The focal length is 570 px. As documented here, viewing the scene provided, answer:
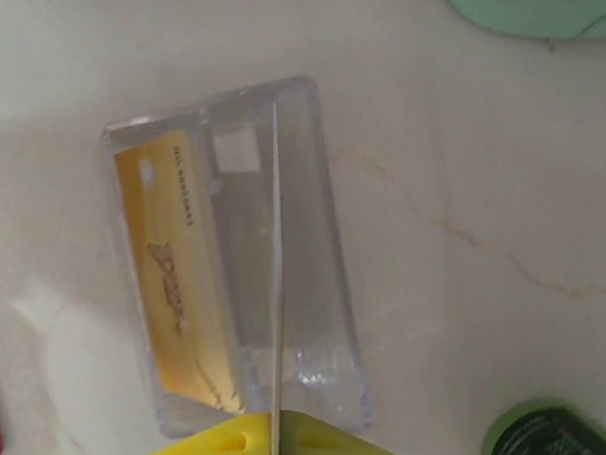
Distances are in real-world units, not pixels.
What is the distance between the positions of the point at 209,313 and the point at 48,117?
10.4cm

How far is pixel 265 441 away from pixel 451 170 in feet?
0.535

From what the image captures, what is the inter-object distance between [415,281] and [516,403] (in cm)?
6.4

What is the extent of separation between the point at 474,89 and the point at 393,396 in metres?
0.123

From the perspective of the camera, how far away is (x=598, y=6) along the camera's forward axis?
183 mm

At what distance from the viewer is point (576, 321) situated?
226 millimetres

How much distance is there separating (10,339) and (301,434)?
18.4cm

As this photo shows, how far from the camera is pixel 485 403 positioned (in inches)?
8.95

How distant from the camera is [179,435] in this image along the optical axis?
0.225 metres

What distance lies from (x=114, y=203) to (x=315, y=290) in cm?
8.6

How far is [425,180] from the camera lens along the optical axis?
221 mm

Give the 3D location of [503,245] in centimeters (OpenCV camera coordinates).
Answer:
(7.7, 0.7, 22.3)

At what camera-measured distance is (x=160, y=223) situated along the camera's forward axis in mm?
195

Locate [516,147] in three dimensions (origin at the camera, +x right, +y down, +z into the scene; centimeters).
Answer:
(8.1, -3.0, 22.0)

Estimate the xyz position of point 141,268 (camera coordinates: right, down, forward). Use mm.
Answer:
(-61, 16, 210)

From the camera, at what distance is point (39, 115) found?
0.216m

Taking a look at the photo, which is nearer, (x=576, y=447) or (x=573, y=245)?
(x=576, y=447)

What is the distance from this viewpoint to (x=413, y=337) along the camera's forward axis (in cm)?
22.5

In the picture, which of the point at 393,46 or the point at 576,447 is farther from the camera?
the point at 393,46

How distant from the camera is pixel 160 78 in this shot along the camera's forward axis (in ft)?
0.707
